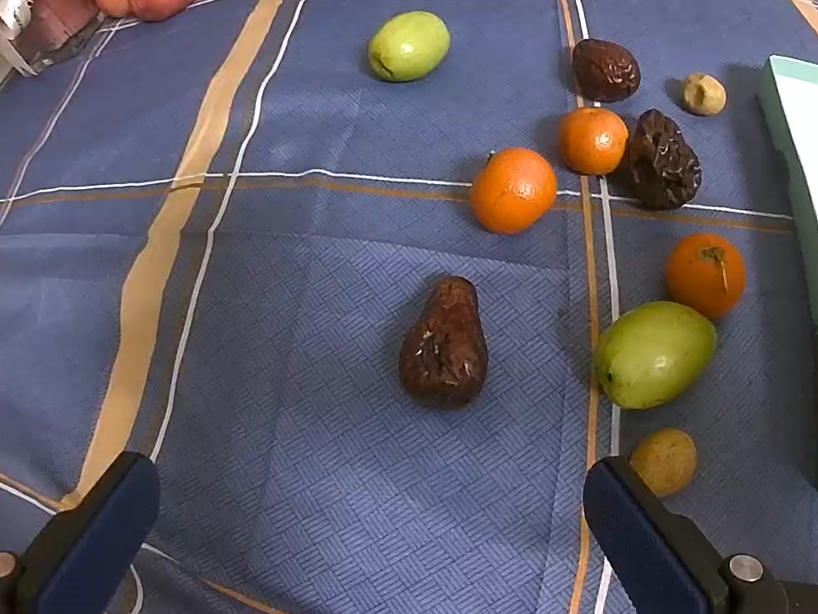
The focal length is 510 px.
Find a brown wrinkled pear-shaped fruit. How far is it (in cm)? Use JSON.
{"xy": [443, 352], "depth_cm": 18.3}
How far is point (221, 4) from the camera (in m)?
0.383
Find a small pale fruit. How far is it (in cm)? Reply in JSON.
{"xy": [702, 93], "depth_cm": 21.2}
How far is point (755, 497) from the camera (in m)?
0.149
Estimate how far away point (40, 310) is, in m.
0.281
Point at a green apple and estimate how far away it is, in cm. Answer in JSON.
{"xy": [411, 44], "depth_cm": 25.7}
